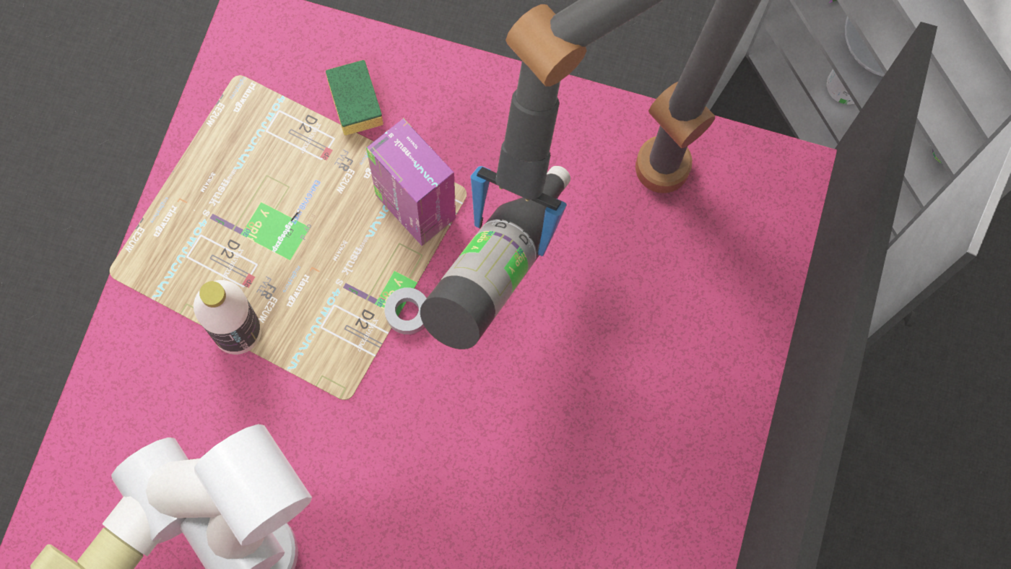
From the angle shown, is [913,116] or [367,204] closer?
[913,116]

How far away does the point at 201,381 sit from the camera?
1771mm

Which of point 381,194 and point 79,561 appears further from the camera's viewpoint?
point 381,194

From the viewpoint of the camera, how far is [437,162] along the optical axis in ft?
5.506

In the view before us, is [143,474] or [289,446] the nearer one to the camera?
[143,474]

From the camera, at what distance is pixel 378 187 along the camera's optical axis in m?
1.790

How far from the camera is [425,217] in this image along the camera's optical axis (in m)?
1.738

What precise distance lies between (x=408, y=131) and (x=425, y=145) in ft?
0.095

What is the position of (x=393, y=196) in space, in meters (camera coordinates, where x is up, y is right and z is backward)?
(0.115, -0.146, -1.751)

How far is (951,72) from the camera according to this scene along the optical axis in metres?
2.095

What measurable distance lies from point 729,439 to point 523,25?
26.53 inches

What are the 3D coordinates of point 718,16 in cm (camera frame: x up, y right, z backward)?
(29.2, 23.3, -145.8)

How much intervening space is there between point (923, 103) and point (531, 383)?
0.926m

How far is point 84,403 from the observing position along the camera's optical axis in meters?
1.759

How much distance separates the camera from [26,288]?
8.571ft

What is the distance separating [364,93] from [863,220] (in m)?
0.710

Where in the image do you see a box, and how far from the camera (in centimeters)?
[412,181], 167.0 centimeters

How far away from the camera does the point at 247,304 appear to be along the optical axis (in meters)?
1.677
